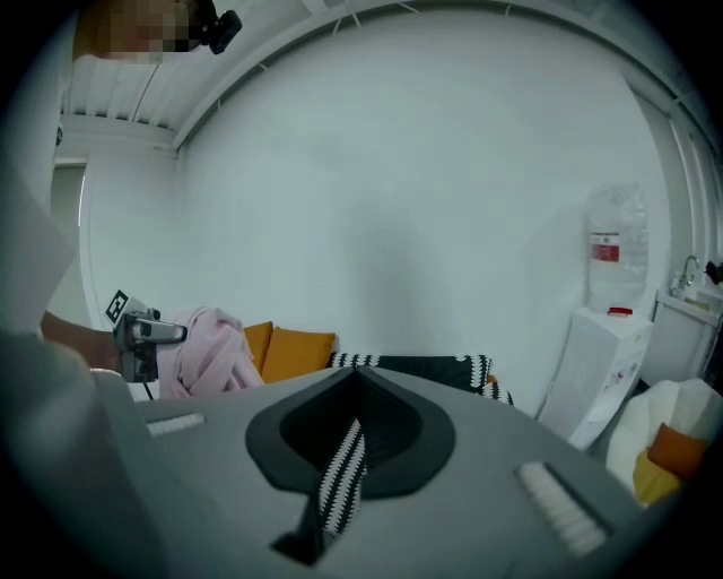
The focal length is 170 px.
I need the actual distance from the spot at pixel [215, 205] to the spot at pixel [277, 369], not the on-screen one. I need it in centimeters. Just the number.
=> 128.9
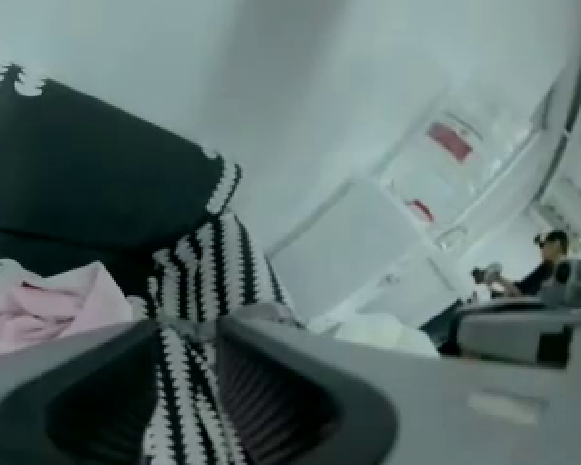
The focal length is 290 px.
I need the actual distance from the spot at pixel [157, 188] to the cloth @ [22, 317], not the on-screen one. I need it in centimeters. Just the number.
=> 36.4
